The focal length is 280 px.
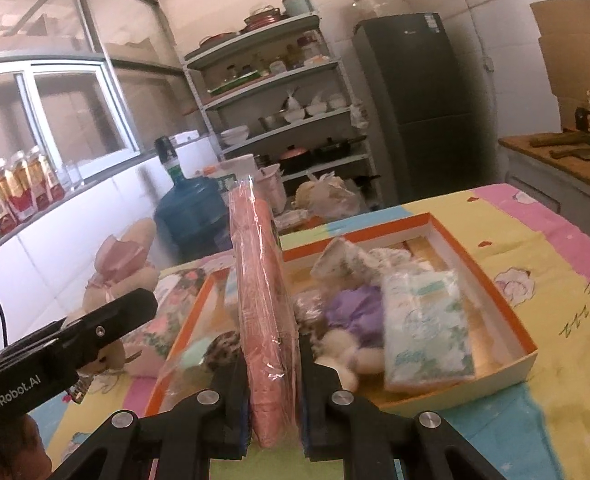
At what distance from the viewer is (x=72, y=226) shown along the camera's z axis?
60.2 cm

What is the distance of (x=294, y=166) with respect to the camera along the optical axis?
6.384 ft

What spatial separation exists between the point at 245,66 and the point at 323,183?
1439mm

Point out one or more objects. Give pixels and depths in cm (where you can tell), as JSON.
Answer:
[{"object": "box", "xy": [508, 317], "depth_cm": 15.9}, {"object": "pink packet", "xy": [266, 313]}]

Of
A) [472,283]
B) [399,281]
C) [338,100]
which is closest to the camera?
[399,281]

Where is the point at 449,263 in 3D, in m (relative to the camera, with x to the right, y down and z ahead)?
(0.164, 0.021, 0.268)

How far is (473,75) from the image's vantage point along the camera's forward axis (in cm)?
139.1

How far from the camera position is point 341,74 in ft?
5.43

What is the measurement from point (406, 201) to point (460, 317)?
6.485 ft

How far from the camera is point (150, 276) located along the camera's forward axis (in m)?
0.14

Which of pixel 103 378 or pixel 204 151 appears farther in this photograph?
pixel 204 151

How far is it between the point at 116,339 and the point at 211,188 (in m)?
0.96

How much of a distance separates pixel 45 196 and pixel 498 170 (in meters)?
2.32

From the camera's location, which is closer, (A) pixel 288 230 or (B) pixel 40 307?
(B) pixel 40 307

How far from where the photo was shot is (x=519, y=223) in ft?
0.94

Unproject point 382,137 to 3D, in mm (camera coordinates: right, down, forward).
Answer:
(668, -789, 1985)

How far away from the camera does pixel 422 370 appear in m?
0.14

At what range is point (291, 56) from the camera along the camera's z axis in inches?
72.19
